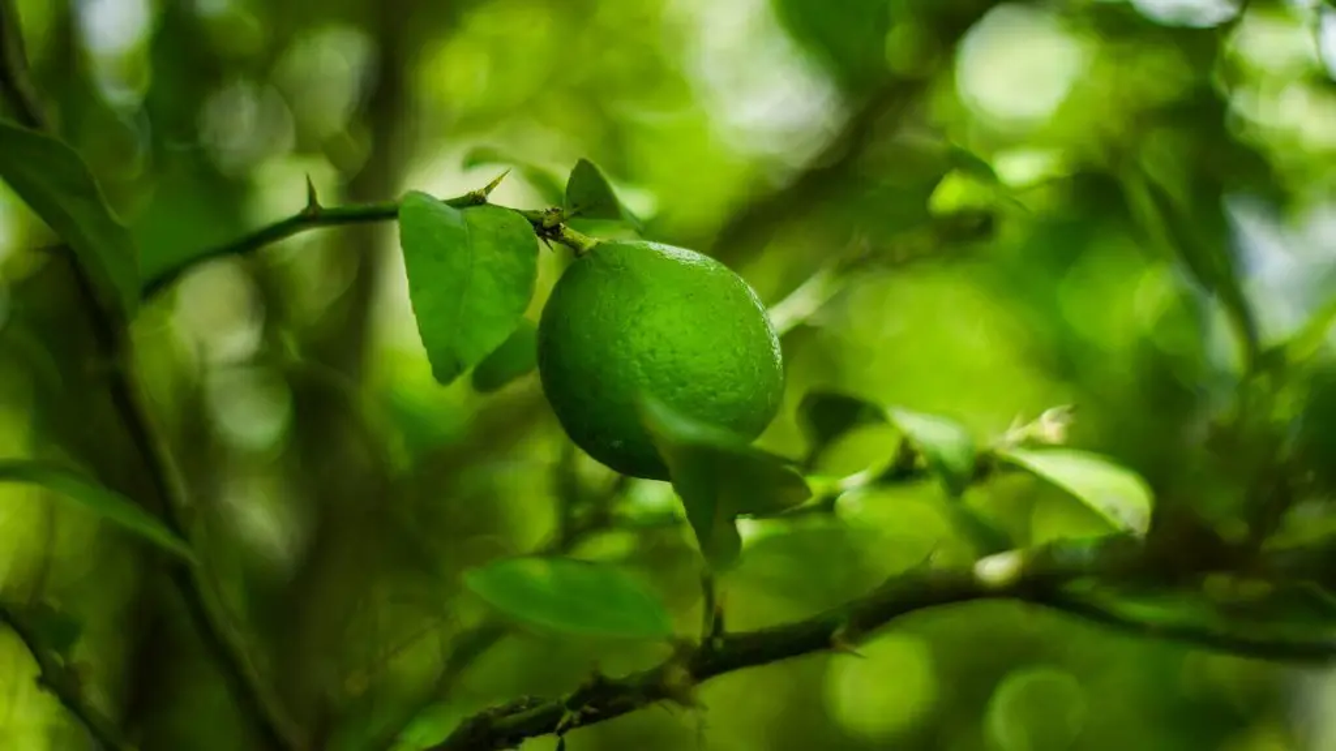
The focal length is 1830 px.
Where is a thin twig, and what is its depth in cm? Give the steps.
Pixel: (356, 215)
Opposite edges: (145, 283), (594, 239)
Size in the image = sqrt((594 - 145)^2 + (283 - 239)^2) = 451 px
Actual size: about 8.5 cm
Depth = focal length * actual size / size in the image = 1830 * 8.5 / 451 = 34.5 cm
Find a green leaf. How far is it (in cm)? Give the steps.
Pixel: (570, 597)
Opposite edges: (463, 576), (669, 619)
Size in the image = sqrt((669 - 463)^2 + (619 - 576)^2) = 210 px
Actual size: about 4.4 cm
Depth = focal length * actual size / size in the image = 1830 * 4.4 / 210 = 38.3 cm
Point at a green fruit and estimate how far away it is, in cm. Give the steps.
Pixel: (654, 351)
Opposite edges: (539, 344), (782, 359)
Size in the image = sqrt((782 - 539)^2 + (359 - 344)^2) = 243 px
Actual size: about 4.6 cm
Depth = focal length * actual size / size in the image = 1830 * 4.6 / 243 = 34.6 cm
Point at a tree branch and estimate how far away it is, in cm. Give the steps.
Pixel: (779, 646)
Opposite edges: (432, 747), (1131, 549)
Size in the image = sqrt((1131 - 432)^2 + (747 - 549)^2) = 727 px
Actual size: about 14.4 cm
Depth = focal length * actual size / size in the image = 1830 * 14.4 / 727 = 36.2 cm
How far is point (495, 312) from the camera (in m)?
0.329
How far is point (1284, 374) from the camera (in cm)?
47.2
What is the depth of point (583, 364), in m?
0.345
